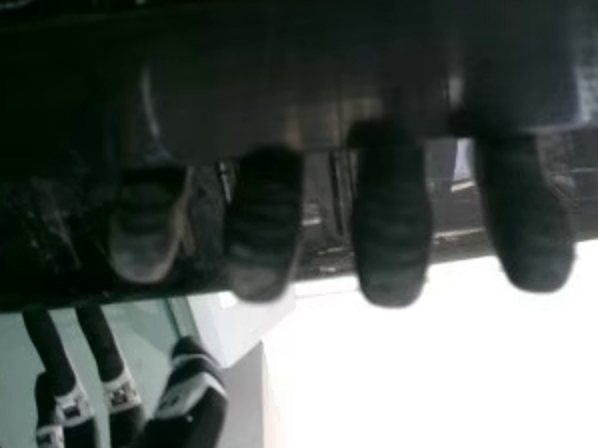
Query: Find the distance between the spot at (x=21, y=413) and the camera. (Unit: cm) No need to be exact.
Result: 32 cm
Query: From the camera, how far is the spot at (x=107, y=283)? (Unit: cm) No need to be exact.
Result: 26 cm
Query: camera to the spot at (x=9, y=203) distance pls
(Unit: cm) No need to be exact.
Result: 23 cm
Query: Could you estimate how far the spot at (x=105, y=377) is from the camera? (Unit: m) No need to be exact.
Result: 0.29 m
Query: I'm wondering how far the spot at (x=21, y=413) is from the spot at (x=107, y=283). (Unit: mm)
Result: 104 mm
